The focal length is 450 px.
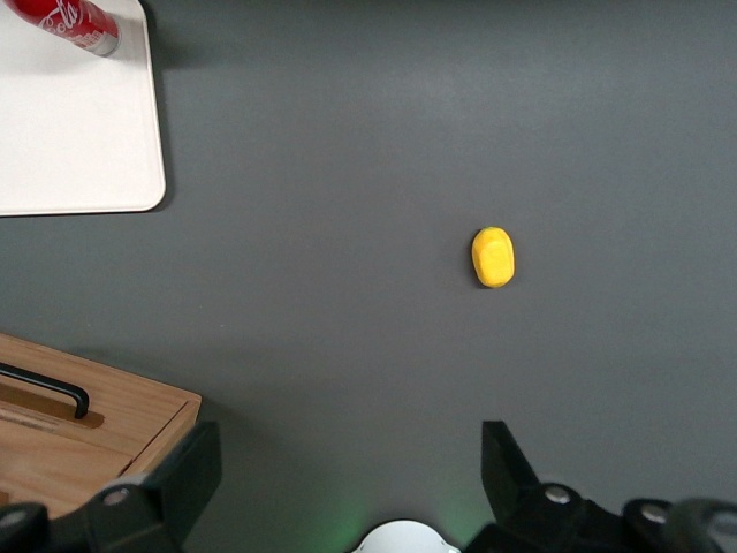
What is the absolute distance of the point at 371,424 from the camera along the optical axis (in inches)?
25.70

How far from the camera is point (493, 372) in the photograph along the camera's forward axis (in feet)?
2.12

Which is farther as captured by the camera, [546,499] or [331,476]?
[331,476]

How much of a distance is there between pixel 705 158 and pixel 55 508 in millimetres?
851

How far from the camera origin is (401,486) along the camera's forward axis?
0.68 meters

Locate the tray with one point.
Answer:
(68, 138)

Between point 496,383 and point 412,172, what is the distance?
0.33 metres

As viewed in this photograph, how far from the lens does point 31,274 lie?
1.934ft

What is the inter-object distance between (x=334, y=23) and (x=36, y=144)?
40.7 cm

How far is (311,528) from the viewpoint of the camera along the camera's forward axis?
0.68m

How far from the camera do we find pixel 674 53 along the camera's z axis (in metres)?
0.57

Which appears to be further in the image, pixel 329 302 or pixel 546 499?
pixel 329 302

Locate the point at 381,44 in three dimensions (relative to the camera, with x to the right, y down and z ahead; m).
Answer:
(0.010, -0.292, 0.554)

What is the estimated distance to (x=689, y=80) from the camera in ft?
1.90

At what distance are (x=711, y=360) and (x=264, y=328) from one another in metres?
0.66

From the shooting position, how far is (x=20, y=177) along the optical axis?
56.4cm

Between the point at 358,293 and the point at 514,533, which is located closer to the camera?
the point at 514,533

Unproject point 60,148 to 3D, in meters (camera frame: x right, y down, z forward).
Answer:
(-0.399, -0.165, 0.560)
